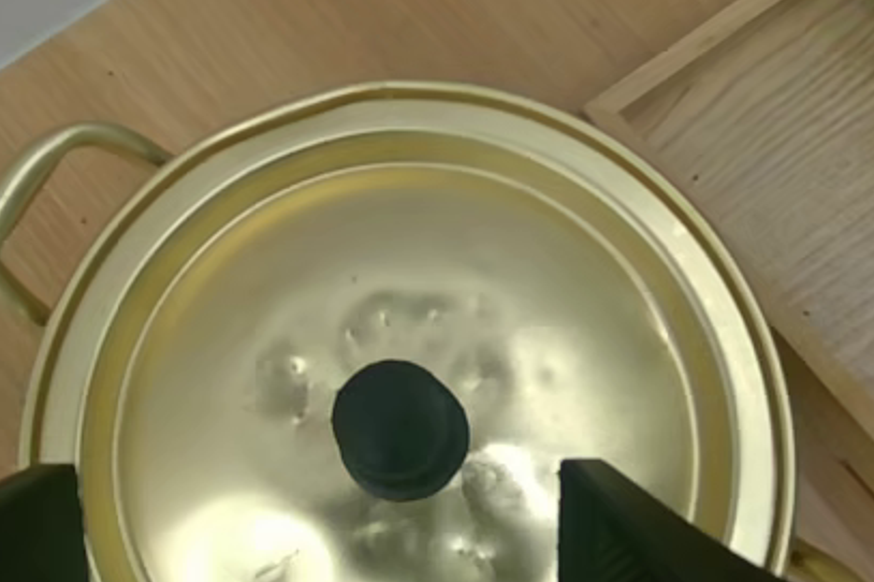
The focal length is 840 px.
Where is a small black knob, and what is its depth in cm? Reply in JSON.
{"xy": [400, 426], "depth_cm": 16.0}
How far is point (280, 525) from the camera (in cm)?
18.1
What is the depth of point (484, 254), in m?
0.197
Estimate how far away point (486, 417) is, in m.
0.183
